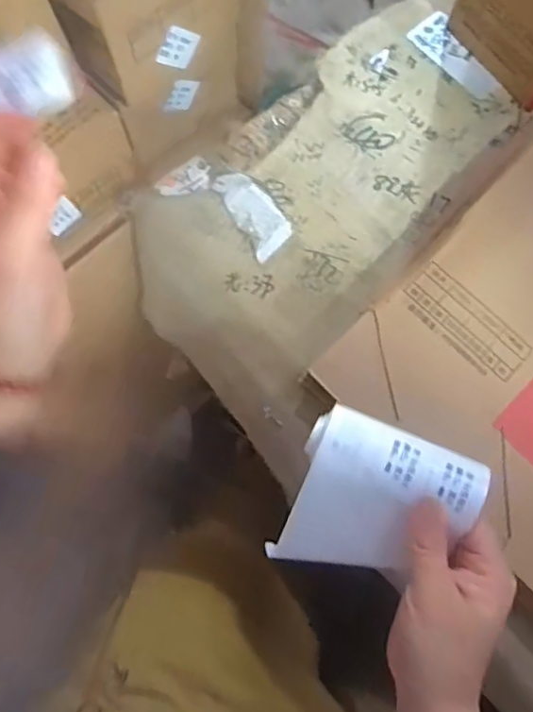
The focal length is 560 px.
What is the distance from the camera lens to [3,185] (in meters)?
0.241

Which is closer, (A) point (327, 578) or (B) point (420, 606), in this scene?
(B) point (420, 606)

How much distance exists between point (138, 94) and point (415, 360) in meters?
0.308

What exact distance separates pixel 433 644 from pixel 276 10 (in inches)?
34.92

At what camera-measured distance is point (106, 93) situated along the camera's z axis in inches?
16.80

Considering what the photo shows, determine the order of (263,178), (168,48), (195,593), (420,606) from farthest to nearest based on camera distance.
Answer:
(195,593)
(263,178)
(168,48)
(420,606)

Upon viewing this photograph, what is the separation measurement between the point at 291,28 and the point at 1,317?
0.836 m

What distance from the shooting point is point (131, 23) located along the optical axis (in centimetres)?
37.2

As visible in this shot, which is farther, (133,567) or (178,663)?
(133,567)

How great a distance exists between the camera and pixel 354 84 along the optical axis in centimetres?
52.1

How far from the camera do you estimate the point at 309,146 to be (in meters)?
0.502

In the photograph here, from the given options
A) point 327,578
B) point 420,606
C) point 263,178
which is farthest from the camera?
point 327,578

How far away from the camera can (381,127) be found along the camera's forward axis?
51.4 cm

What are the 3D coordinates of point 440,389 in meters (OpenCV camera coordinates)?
(0.131, 0.024, 0.431)

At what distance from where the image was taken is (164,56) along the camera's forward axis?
1.392 feet

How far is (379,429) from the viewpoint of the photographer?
1.105 feet

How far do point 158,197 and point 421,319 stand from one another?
9.63 inches

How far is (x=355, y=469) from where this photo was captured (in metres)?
0.336

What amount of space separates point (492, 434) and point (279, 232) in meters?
0.235

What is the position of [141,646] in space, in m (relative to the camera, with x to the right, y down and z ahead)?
(-0.106, 0.243, 0.505)

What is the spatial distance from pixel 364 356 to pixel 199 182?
0.685ft

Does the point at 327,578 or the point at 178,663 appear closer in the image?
the point at 178,663

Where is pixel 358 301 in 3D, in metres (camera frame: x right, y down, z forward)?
(0.078, -0.047, 0.474)
